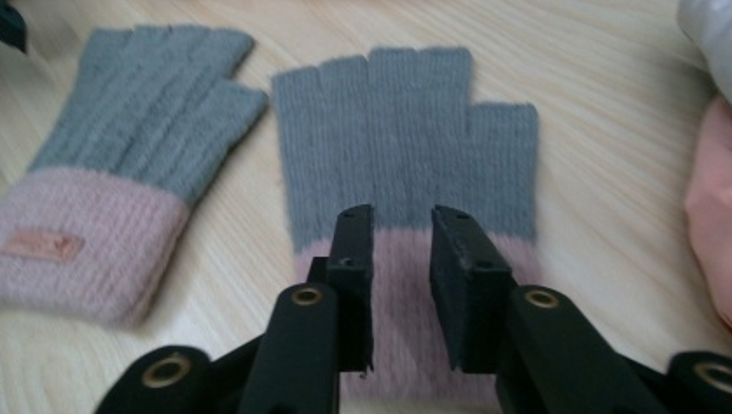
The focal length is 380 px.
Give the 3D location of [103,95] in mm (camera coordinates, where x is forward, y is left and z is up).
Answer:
(186, 130, 55)

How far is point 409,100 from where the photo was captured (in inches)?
6.75

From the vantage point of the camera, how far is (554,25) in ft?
0.617

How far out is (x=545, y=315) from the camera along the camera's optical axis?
6.5 cm

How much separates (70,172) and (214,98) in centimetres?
6.7

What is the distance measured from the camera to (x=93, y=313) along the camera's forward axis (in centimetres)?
13.5

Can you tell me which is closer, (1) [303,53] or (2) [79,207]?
(2) [79,207]

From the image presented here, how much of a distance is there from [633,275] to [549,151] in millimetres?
56

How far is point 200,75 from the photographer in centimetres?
18.7

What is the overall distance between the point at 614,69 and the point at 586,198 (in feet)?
0.231

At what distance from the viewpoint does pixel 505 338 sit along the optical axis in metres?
0.074

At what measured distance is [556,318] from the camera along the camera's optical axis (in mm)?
64

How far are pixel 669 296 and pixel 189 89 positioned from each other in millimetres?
214

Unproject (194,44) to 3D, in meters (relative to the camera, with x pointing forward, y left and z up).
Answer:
(0.199, 0.091, 0.086)

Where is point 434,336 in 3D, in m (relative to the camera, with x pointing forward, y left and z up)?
(0.108, -0.019, -0.037)

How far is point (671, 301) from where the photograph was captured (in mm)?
128

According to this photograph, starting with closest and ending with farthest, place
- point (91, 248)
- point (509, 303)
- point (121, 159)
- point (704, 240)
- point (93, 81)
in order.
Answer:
1. point (509, 303)
2. point (704, 240)
3. point (91, 248)
4. point (121, 159)
5. point (93, 81)

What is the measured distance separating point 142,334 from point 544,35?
0.222 metres

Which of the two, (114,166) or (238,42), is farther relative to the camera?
(238,42)

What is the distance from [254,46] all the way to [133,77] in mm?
63

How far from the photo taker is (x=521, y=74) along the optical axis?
0.177 meters

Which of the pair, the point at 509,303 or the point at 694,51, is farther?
the point at 694,51

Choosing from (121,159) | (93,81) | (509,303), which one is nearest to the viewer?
(509,303)
